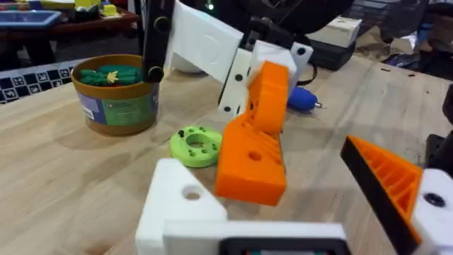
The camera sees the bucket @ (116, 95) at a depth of 391 mm.
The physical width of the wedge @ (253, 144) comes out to 38 mm.
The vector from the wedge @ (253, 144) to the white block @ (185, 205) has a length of 60 mm.
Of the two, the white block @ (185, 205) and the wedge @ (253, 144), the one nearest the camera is the white block.
